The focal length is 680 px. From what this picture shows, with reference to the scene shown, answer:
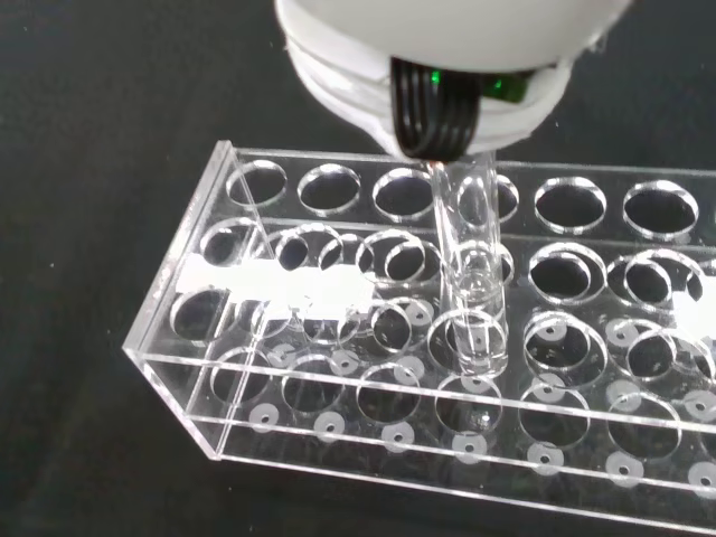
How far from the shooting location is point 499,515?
0.714ft

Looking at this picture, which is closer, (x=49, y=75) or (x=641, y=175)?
(x=641, y=175)

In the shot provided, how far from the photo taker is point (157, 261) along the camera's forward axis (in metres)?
0.293

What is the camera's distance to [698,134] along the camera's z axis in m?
0.291

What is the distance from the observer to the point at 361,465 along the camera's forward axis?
231mm

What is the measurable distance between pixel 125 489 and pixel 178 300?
8.4cm

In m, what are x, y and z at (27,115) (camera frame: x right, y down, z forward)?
(-0.172, -0.080, 0.356)

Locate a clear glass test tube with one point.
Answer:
(470, 274)

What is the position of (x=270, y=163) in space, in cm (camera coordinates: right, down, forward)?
(-3.1, -3.6, 22.9)

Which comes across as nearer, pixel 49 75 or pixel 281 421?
pixel 281 421

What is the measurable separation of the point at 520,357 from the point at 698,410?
58mm

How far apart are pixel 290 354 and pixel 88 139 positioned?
16.8 cm

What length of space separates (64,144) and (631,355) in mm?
276

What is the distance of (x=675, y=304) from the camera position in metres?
0.241

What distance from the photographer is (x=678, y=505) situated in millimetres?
211

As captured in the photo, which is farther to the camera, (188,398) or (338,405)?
(338,405)

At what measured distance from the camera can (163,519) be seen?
23.2cm

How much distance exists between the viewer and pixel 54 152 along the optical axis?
1.111 ft
